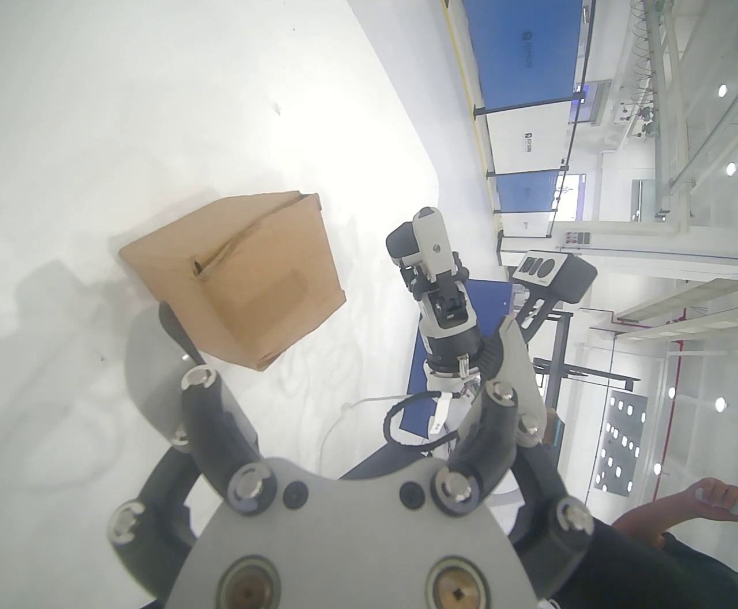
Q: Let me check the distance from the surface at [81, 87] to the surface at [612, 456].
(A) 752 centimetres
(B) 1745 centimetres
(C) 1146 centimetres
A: (A)
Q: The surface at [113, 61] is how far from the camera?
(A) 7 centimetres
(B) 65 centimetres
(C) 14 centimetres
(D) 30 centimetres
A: (C)
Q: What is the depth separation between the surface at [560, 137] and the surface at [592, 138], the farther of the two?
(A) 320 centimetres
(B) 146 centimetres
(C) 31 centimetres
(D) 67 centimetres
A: (B)
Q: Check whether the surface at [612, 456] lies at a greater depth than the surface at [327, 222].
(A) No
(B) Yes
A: (B)
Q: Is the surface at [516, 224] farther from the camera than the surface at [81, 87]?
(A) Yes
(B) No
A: (A)
